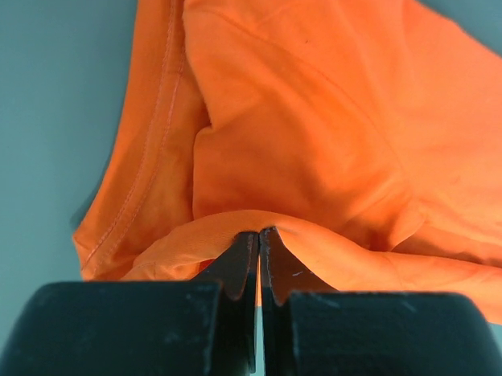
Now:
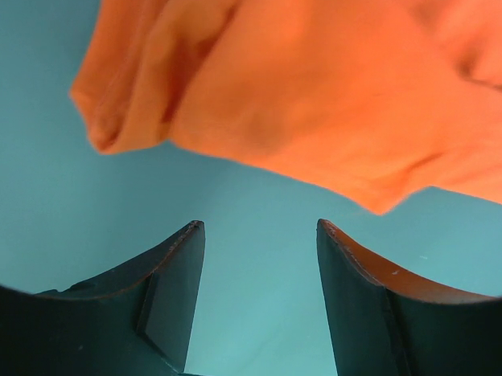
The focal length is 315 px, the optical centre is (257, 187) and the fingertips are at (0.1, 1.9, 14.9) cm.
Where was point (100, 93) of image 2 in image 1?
[93, 246]
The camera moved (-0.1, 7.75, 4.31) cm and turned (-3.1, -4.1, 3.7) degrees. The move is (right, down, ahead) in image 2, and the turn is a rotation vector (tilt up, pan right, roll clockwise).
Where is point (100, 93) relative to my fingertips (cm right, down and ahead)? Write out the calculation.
Same point in image 1: (93, 246)
Lens distortion: small
Corrected for the turn = (93, 246) rotated by (3.1, 4.1, -3.7) degrees = (125, 236)
Shift in y = 236 - 93 = 143 px
Pixels from centre = 236 - 187 = 49 px
Depth = (focal length × move down - pixels from centre × move ahead) / shift = (315 × 7.75 - 49 × 4.31) / 143 = (2441.25 - 211.19) / 143 = 2230.06 / 143 = 15.6 cm
Right of the camera = (x - centre x) × depth / focal length = (100 - 257) × 15.6 / 315 = -7.8 cm
Down from the camera = (y - centre y) × depth / focal length = (93 - 187) × 15.6 / 315 = -4.7 cm
Offset = (right, down, depth) - fingertips = (-7.8, -4.7, 15.6) - (0.1, 1.9, 14.9) = (-7.9, -6.6, 0.7) cm
Would the fingertips close on that exact spot? no
